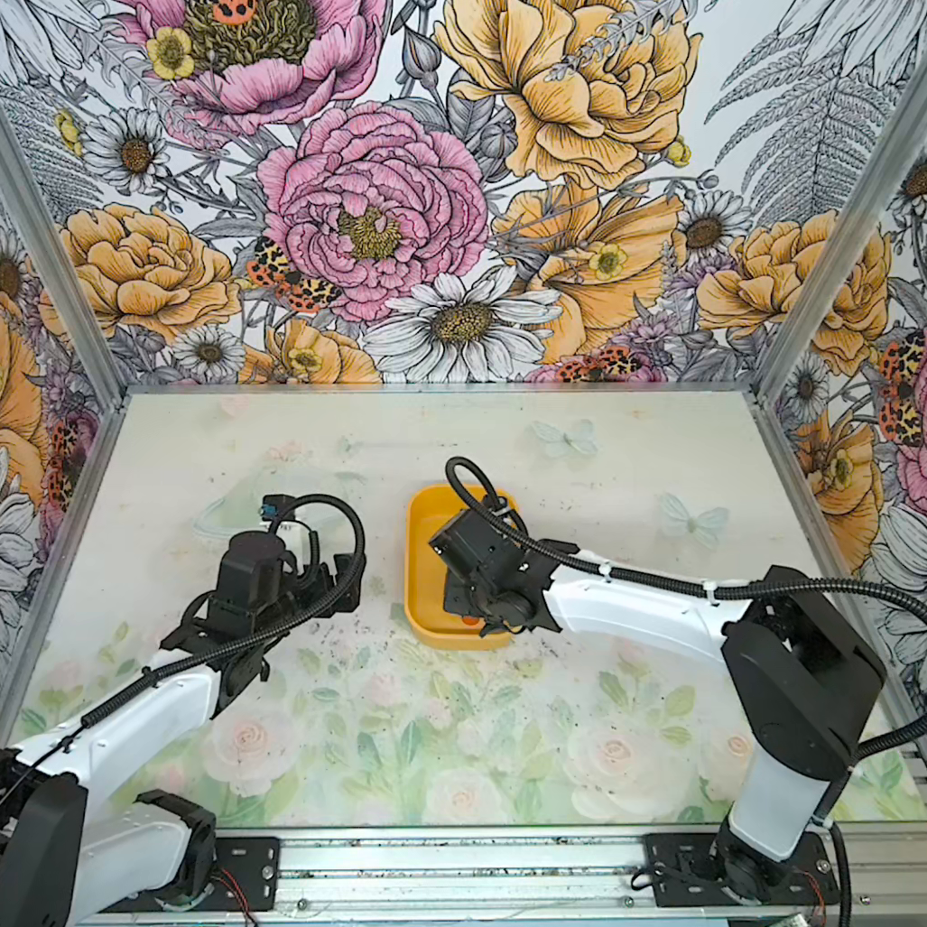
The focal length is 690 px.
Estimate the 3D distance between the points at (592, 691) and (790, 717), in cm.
44.4
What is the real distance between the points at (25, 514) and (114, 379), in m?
0.324
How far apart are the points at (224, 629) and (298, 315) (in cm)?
62.6
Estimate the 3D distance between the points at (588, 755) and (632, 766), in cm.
5.2
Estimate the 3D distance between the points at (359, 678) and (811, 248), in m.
0.939
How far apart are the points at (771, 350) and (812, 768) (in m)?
0.910
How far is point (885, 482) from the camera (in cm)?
97.8
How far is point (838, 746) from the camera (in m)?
0.464
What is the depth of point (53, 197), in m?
0.991
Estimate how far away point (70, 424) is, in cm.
113.5
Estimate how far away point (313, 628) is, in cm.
94.8
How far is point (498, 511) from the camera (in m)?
0.820
